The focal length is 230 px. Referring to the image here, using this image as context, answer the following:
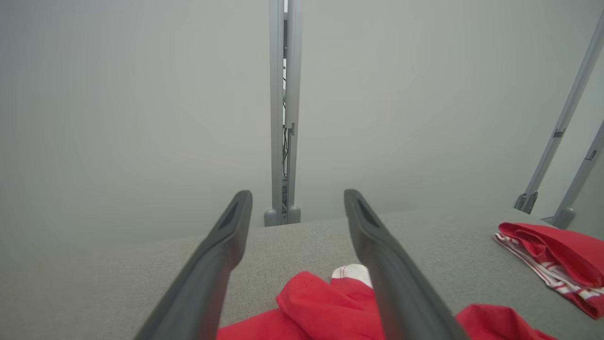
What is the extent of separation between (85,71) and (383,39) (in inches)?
27.11

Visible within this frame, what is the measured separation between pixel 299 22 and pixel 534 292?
0.653m

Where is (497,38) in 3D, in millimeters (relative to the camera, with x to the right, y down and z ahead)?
(579, -426, 657)

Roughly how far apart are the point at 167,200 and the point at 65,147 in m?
0.250

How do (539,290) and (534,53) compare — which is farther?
(534,53)

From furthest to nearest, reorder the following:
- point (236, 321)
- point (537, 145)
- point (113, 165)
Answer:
point (537, 145) > point (113, 165) > point (236, 321)

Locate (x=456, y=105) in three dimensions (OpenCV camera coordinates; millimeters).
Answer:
(485, -240, 719)

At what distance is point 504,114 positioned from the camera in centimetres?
77.6

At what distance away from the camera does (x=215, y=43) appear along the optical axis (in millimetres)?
500

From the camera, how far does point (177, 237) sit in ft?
2.194

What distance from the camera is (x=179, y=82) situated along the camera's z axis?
513mm

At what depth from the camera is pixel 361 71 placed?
0.610 meters

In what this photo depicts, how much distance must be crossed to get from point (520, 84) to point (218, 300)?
3.519 feet

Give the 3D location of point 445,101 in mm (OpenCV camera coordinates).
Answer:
(439, -246, 703)

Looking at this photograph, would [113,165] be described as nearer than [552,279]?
No

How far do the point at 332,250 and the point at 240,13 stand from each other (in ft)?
1.701

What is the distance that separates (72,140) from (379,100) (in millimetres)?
769

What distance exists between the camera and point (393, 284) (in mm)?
62

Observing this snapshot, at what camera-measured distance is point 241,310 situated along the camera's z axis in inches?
10.23

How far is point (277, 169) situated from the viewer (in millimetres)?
664

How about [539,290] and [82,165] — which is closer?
[539,290]

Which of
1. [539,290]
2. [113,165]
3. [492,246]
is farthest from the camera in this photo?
[113,165]

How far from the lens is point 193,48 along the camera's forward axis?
0.494m
